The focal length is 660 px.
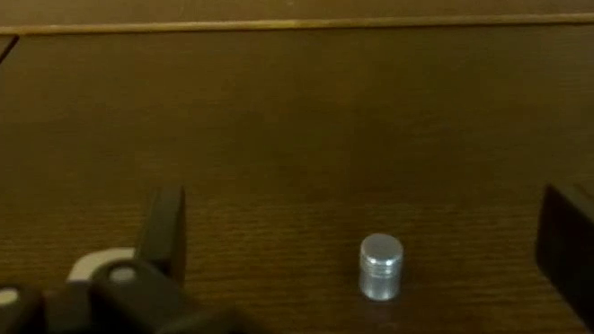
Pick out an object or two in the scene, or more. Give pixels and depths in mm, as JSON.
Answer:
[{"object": "silvery knob", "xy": [382, 265], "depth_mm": 188}]

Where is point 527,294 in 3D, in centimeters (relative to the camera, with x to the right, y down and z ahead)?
(6.5, 3.6, 19.7)

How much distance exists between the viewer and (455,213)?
22.4 cm

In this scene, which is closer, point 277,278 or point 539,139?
point 277,278

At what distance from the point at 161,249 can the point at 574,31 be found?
10.17 inches

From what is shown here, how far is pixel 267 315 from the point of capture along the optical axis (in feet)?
0.630

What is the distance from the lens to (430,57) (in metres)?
0.302

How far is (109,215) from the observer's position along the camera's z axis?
0.225 meters

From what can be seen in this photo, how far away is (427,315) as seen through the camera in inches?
7.55

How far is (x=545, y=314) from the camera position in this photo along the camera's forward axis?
0.192 metres

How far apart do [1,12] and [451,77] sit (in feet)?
0.806

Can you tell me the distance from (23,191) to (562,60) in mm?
232

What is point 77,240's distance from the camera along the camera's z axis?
0.217 meters

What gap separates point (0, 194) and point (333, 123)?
0.130 metres

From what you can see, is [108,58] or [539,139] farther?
[108,58]

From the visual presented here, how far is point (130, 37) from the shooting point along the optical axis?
0.327m

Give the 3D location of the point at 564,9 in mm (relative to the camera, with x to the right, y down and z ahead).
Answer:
(131, -78, 334)

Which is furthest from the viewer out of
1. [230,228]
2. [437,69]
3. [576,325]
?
[437,69]
